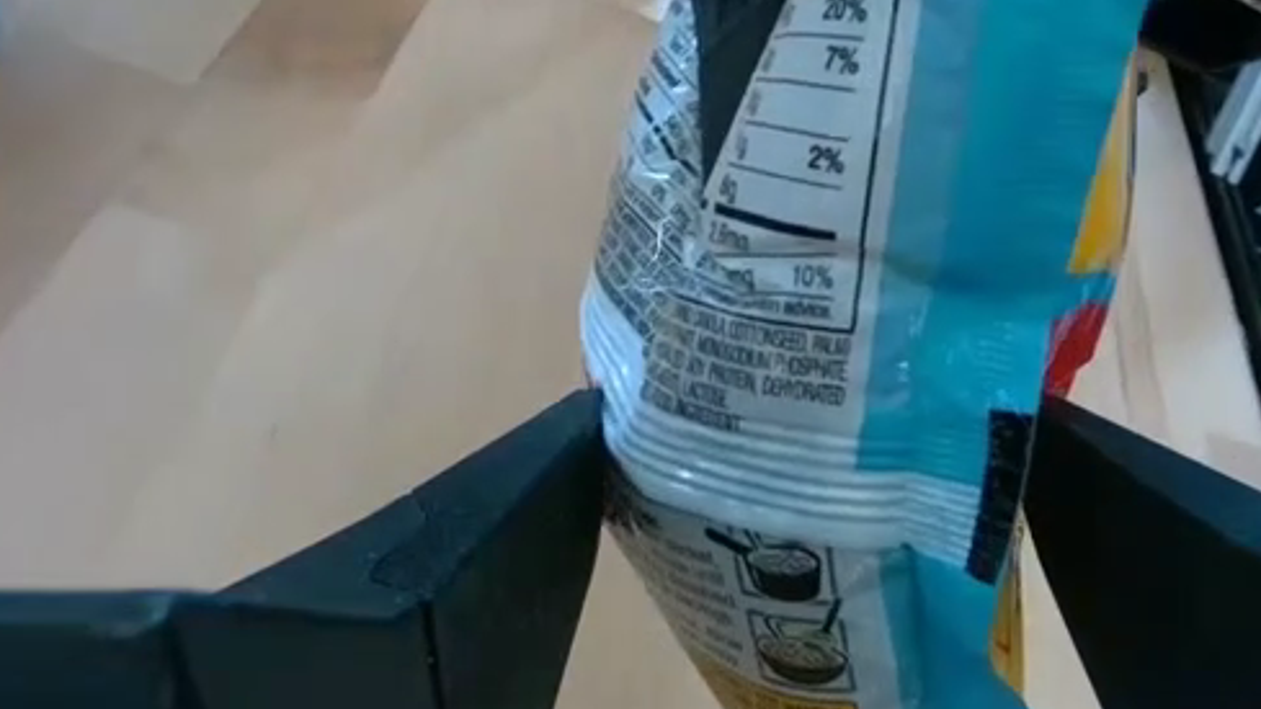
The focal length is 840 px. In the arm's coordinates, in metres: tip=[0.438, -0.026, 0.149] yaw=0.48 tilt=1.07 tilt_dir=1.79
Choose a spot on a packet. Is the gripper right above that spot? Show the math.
Packet: at (847, 277)
Spot straight below the gripper: (809, 422)
Gap right in the picture ≈ -0.014 m, ignoring height (the point only appears right of the landing spot because of the viewpoint)
Gap up in the picture ≈ -0.003 m
Picture right, in the arm's axes = (cos(yaw), sin(yaw)) = (cos(0.48), sin(0.48)) = (0.887, 0.462)
Picture up, in the arm's axes = (-sin(yaw), cos(yaw)) = (-0.462, 0.887)
Move = gap right × picture right + gap up × picture up = -0.014 × (0.887, 0.462) + (-0.003) × (-0.462, 0.887) = (-0.011, -0.009) m
Target = tip + move = (0.438, -0.026) + (-0.011, -0.009) = (0.427, -0.035) m
Length of the move = √((-0.011)² + (-0.009)²) = 0.014 m
Lined up (within 0.02 m)? 0.014 < 0.02, so yes
